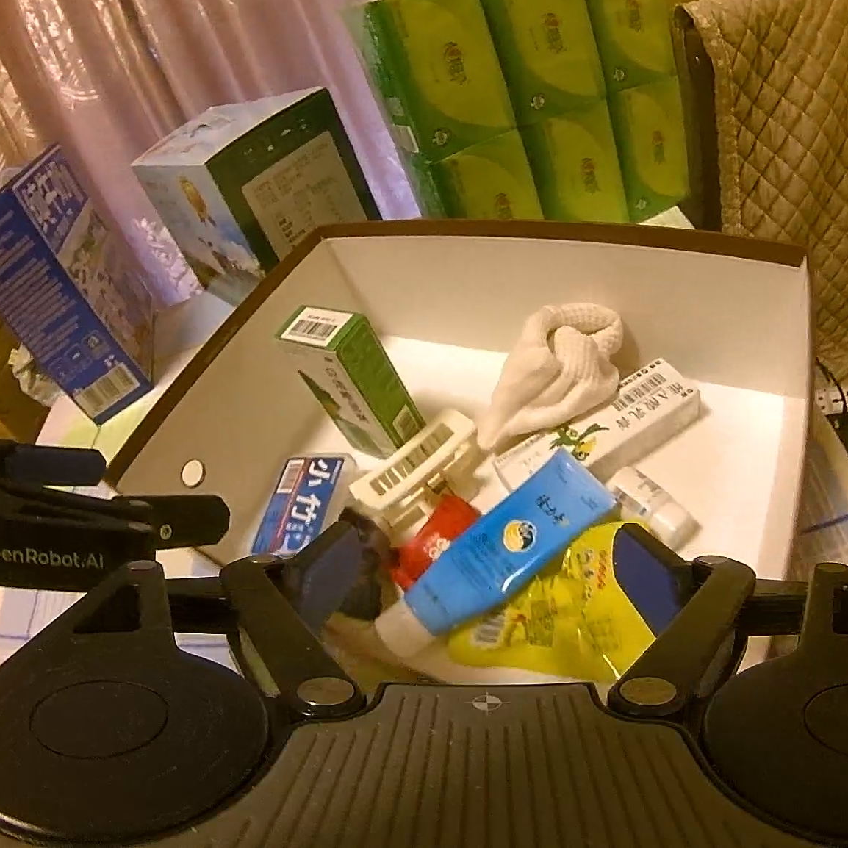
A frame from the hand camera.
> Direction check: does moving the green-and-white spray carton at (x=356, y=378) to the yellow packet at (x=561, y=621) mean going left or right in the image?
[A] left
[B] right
B
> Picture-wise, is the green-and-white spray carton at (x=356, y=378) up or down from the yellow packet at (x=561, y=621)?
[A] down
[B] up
B
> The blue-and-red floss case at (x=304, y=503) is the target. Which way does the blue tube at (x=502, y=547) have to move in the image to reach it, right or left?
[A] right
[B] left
B
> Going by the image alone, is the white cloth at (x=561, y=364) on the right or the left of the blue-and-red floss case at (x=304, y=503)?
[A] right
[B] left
A
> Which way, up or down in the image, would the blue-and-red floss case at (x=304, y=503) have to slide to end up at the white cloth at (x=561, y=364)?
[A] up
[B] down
A
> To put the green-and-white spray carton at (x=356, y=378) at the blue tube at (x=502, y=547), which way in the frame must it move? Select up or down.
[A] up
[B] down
B
